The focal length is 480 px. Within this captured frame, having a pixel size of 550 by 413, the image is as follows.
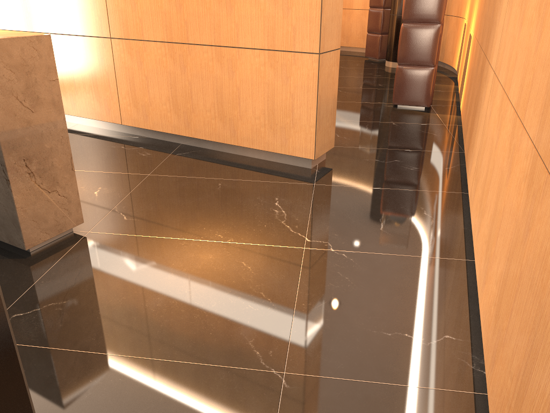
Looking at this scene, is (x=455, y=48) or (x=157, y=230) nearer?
(x=157, y=230)

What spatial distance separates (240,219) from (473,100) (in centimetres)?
225

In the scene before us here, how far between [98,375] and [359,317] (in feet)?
3.75

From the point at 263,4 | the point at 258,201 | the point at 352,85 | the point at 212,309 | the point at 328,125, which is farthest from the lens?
the point at 352,85

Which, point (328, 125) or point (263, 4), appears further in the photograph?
point (328, 125)

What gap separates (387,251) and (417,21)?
3.88 meters

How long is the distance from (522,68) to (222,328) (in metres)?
1.66

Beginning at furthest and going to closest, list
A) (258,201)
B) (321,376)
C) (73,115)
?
(73,115), (258,201), (321,376)

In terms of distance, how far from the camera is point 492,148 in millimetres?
2412

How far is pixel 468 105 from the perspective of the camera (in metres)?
4.43

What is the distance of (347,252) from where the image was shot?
2.74m

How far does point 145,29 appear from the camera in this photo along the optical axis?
4.24m

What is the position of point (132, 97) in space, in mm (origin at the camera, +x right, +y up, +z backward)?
(-1376, 1059, -4614)

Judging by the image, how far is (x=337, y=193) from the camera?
11.5 feet

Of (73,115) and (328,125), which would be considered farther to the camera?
(73,115)

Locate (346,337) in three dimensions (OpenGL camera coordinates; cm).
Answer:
(31, -57, -207)

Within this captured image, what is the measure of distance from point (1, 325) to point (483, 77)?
343 centimetres

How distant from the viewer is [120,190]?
3.53m

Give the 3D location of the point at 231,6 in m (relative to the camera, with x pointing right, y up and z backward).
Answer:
(-0.34, 1.57, -3.75)

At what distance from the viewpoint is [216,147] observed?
4406 mm

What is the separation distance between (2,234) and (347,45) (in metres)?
10.1

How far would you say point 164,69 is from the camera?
4304mm

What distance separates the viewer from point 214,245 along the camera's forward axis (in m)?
2.80
